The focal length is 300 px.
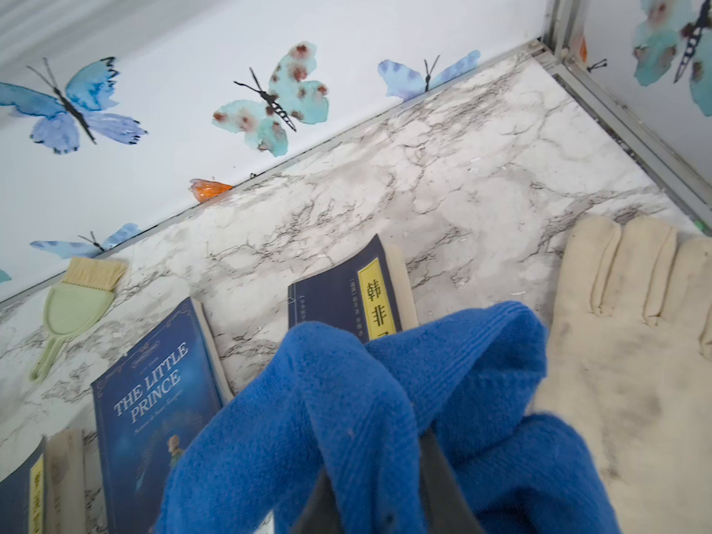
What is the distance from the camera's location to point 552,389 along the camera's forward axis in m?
0.204

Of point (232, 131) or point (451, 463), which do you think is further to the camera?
point (232, 131)

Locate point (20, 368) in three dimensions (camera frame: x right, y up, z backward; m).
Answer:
(-0.446, -0.126, -0.429)

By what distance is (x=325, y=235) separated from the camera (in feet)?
1.146

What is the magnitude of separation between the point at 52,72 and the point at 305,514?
0.450m

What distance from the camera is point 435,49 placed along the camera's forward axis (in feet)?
1.236

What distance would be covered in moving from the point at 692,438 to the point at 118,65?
1.851 feet

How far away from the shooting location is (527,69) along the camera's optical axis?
349mm

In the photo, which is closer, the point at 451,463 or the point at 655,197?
the point at 451,463

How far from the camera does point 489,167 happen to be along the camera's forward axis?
0.312 metres

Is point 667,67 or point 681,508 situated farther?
point 667,67

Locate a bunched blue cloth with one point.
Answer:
(339, 392)

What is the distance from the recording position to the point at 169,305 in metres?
0.386

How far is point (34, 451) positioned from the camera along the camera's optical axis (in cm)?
33.6

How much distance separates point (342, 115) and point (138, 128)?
0.825ft

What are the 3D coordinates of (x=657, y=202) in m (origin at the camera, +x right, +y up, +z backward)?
(0.261, 0.052, -0.241)

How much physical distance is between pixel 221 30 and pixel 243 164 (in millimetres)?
157

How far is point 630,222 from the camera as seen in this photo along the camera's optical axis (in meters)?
0.229
